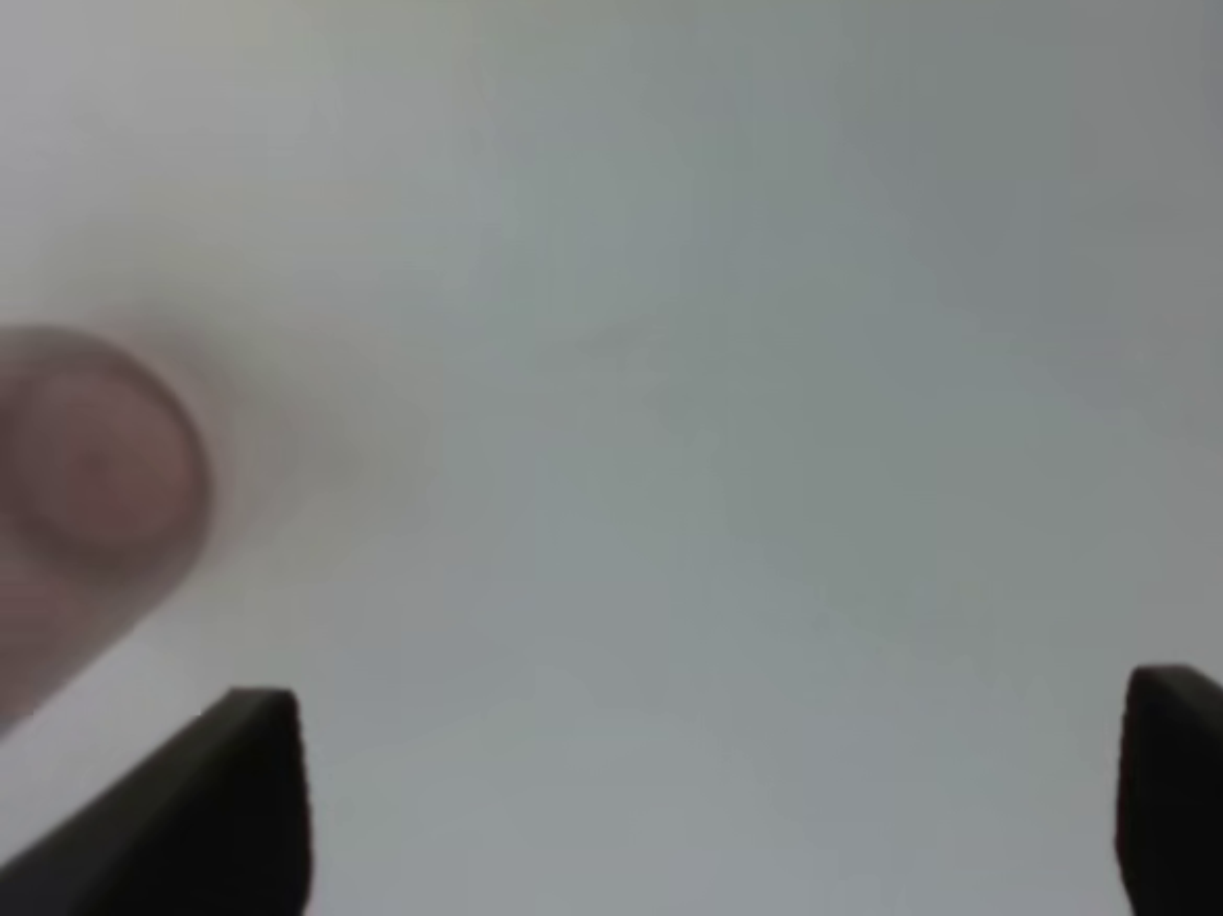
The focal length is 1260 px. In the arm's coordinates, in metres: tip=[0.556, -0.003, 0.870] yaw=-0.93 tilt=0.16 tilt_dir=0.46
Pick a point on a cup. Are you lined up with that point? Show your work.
Cup: pixel (95, 465)
Going straight down, the gripper lands at: (663, 408)
Offset right in the picture: about -0.117 m
Offset up in the picture: about -0.009 m
Picture right, in the arm's axes = (cos(yaw), sin(yaw)) = (cos(-0.93), sin(-0.93)) = (0.598, -0.802)
Picture up, in the arm's axes = (-sin(yaw), cos(yaw)) = (0.802, 0.598)
Move = offset right * picture right + offset up * picture up = -0.117 * (0.598, -0.802) + (-0.009) * (0.802, 0.598) = (-0.077, 0.088) m
New position = tip + move = (0.556, -0.003) + (-0.077, 0.088) = (0.479, 0.085) m
Distance to move = sqrt((-0.077)^2 + 0.088^2) = 0.117 m
Lined up (within 0.02 m)? 0.117 >= 0.02, so no
